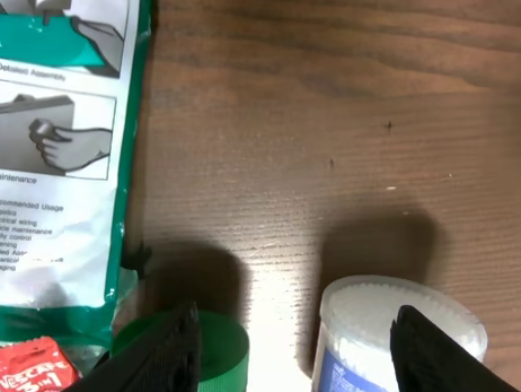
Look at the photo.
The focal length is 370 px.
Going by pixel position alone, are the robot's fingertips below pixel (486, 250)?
yes

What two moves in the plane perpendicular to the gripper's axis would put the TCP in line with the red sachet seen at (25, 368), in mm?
left by 122 millimetres; down by 68 millimetres

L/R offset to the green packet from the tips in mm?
left by 113 millimetres

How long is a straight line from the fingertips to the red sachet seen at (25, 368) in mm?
approximately 145 millimetres

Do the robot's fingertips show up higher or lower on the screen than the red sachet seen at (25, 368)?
higher

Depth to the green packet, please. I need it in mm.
approximately 159 millimetres

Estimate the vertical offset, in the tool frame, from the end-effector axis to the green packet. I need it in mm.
up by 56 millimetres

